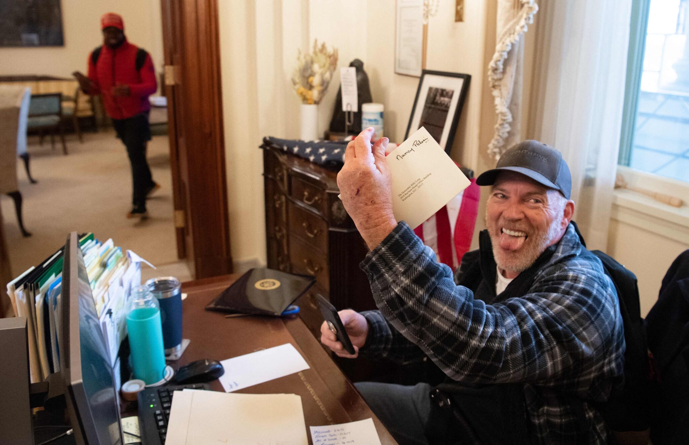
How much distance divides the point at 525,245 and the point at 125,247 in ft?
11.3

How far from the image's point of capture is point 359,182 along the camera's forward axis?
1.01 metres

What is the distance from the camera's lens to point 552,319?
1086mm

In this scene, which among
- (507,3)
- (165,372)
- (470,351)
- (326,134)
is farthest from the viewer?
(326,134)

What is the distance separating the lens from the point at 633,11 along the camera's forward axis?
1.91 metres

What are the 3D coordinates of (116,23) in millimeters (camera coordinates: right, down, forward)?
(-1602, -1399, 3932)

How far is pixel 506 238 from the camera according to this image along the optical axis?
134cm

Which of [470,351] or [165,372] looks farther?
[165,372]

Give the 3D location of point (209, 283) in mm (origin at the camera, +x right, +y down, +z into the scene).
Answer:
(-416, 189, 1726)

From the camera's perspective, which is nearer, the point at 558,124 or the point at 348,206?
the point at 348,206

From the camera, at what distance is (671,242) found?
1.79 meters

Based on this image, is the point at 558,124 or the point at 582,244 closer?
the point at 582,244

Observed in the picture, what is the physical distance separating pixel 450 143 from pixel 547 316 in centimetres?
136

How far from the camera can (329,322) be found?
4.22ft

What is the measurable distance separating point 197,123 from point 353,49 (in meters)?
0.97

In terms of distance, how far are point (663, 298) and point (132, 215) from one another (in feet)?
14.0

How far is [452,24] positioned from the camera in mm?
2328

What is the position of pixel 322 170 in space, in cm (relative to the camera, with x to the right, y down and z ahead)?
(-9, -22, 238)

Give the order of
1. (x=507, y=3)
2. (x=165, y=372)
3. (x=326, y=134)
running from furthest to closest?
(x=326, y=134)
(x=507, y=3)
(x=165, y=372)

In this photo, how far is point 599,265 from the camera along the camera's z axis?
1.22 meters

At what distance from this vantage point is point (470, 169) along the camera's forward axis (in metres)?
2.31

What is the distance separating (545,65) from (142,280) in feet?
7.94

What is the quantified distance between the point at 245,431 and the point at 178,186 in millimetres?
2769
